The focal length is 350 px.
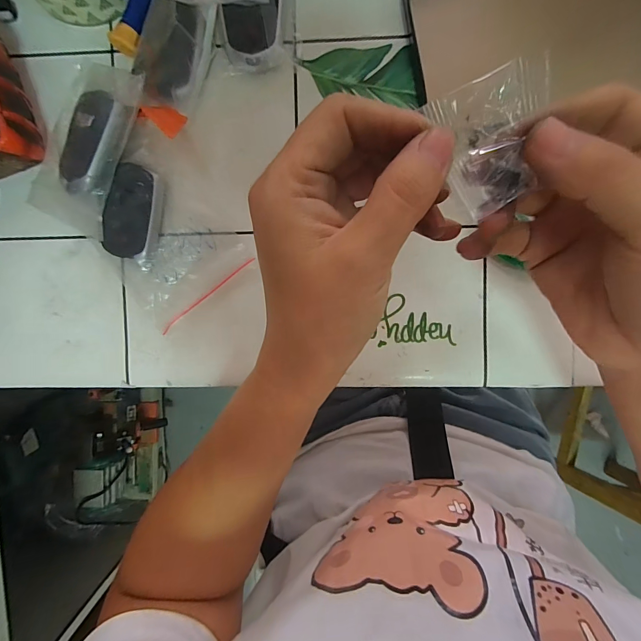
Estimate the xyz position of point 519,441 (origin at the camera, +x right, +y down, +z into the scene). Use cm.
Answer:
(19.8, 12.0, 35.3)

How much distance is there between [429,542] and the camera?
0.196m

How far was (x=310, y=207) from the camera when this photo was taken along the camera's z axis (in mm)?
119

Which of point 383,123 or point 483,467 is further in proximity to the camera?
point 483,467

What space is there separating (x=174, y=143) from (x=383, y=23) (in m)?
0.153

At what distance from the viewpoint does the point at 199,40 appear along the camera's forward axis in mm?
207

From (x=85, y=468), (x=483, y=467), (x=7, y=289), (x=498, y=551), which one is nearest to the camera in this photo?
(x=498, y=551)

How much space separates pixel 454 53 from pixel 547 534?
0.363m

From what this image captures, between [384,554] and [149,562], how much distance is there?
0.136 metres

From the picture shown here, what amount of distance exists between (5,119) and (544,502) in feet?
1.545

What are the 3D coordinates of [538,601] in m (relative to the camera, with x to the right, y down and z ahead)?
(0.104, 0.133, 0.171)

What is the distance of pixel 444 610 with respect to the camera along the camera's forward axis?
0.558 feet

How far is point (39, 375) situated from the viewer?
0.239m

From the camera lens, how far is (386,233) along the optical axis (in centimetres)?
11.3

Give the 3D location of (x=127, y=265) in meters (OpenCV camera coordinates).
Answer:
(-0.129, -0.037, 0.232)

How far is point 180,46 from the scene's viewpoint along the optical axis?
0.200 meters

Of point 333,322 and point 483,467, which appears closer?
point 333,322

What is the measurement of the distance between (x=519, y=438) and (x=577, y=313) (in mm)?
249

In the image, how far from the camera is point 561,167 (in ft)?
0.370

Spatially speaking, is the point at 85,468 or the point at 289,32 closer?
the point at 289,32

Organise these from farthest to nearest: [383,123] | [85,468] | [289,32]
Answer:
[85,468], [289,32], [383,123]

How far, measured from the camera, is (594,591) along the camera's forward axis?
7.08 inches

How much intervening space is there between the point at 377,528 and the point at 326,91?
0.271 meters
